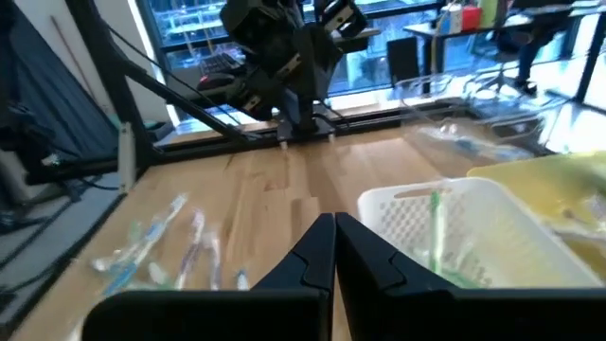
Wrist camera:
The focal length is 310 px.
The range offset of the point at (306, 153) beyond the point at (357, 225) is 54.1cm.
For the point at (26, 128) versus the point at (48, 288), the deeper object is the point at (26, 128).
The depth at the point at (344, 121) is 71.4cm.
Seen from the camera, the point at (88, 298) lies at a depth of 36.6cm.
The range from the camera to the point at (75, 221) is 207.8cm.
Measured point to point, the point at (88, 298) and the point at (344, 121) are 56.0cm apart.
The direct distance between the point at (48, 288) and the point at (75, 221) works out to 211.8cm.
